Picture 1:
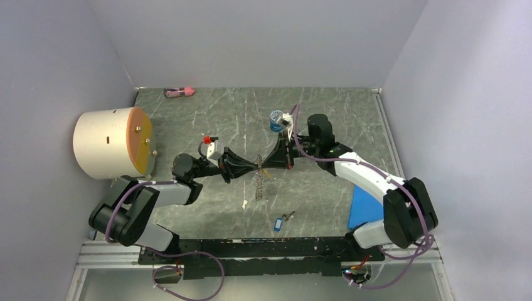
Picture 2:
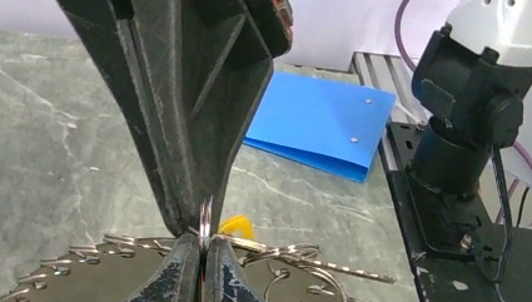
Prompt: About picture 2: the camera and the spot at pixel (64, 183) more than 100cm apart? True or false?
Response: false

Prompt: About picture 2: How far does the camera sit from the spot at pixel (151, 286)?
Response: 10.1cm

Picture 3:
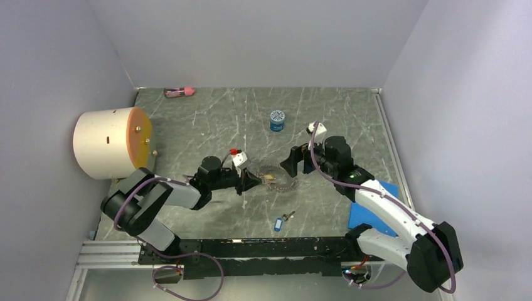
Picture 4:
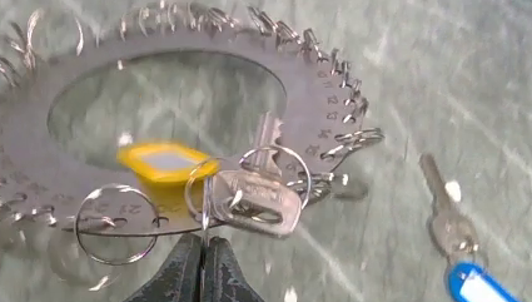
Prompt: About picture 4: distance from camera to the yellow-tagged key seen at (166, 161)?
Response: 15.5cm

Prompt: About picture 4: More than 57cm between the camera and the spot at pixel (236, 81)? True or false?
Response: false

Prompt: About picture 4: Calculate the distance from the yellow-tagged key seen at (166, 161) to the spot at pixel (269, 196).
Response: 3.2cm

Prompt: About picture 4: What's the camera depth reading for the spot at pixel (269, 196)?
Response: 14.7cm

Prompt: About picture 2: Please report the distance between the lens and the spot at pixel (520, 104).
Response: 44.2cm

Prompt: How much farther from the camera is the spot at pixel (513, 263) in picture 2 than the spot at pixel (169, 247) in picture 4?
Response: 25.2cm

